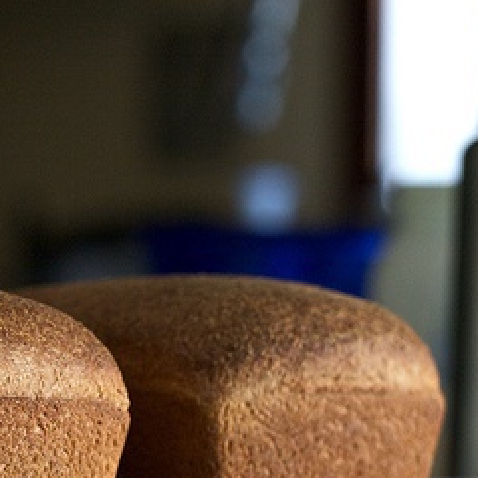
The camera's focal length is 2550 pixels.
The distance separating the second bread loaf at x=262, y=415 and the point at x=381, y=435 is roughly 6 centimetres.
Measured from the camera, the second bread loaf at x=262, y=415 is 98 centimetres away.
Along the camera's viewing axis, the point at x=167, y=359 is 98 centimetres out.
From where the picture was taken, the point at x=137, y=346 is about 99 centimetres away.
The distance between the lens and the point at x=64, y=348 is 91 centimetres.
